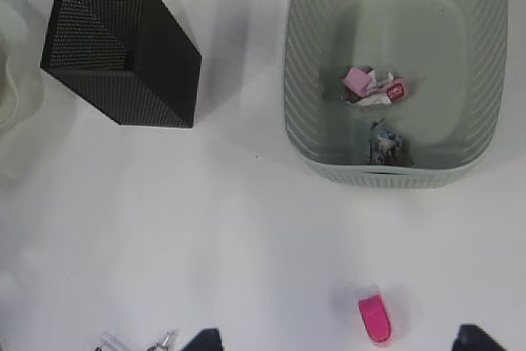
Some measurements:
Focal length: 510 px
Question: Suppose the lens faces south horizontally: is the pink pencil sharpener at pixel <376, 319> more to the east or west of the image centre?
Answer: West

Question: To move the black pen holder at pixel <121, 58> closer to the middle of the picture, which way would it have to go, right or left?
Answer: Right

